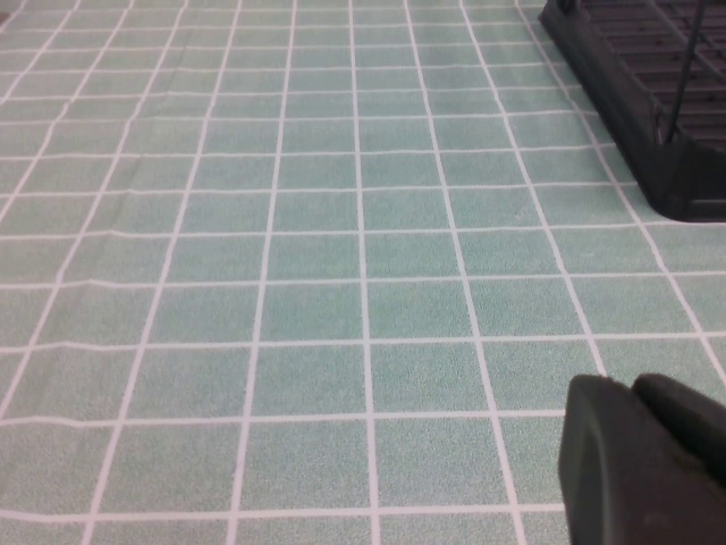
The estimated depth of the spot at (632,34) from the camera is 50 centimeters.
From the spot at (305,22) to the spot at (676,340) it is 44 centimeters.
Relative to the camera, the spot at (305,22) sits at a depth of 61 centimeters.
The segment joining the spot at (34,156) and the spot at (632,34) has a length of 42 centimeters.
Between the spot at (622,402) and the spot at (25,256), the distance is 34 centimeters.
In this image, the depth of the spot at (622,402) is roughly 10 centimeters.
Looking at the spot at (188,463) and the spot at (25,256), the camera sits closer to the spot at (188,463).
The camera depth at the spot at (34,156) is 45 centimeters.
